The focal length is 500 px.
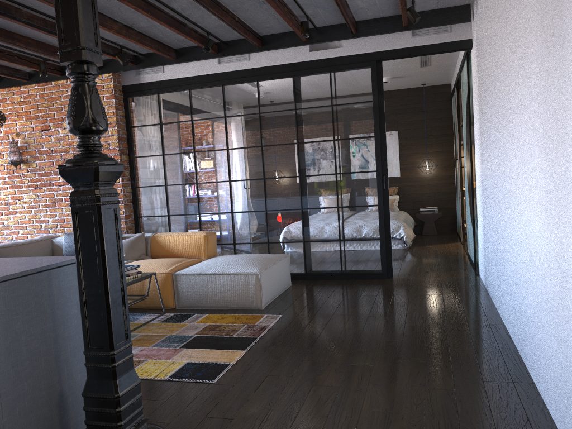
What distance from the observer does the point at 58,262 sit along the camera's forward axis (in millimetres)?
2256

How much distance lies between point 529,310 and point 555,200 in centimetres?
88

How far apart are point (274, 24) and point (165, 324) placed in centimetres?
311

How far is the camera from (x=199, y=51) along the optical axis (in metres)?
5.57

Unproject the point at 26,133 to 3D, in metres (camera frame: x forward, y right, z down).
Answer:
(6.36, -3.33, -1.08)

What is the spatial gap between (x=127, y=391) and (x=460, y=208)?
265 inches

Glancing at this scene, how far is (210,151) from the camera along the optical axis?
19.3ft

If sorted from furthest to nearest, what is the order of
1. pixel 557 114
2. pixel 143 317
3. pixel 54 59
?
pixel 54 59 → pixel 143 317 → pixel 557 114

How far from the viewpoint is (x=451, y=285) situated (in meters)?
4.97

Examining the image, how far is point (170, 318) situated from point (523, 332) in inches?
111

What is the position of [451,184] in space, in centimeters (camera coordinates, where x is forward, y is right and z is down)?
(919, 306, -61)

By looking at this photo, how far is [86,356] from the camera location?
2.11 meters

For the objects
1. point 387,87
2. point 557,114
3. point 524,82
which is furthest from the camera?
point 387,87

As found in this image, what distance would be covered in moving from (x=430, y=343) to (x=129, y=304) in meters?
2.41

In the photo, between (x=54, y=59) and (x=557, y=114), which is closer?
(x=557, y=114)

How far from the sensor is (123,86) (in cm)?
612

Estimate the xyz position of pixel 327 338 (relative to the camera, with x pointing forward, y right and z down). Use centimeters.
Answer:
(356, 30, 87)

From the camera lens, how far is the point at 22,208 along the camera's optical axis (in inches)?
255

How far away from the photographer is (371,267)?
5501 millimetres

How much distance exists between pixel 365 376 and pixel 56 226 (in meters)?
4.96

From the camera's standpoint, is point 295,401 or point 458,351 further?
point 458,351

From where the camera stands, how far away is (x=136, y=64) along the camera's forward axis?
5792mm

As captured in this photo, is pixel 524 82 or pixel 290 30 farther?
pixel 290 30
